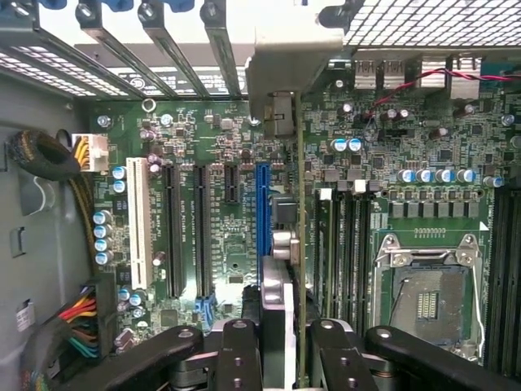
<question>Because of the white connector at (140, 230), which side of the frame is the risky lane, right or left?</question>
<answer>left</answer>
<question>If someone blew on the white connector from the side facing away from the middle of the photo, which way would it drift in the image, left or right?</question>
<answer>right</answer>
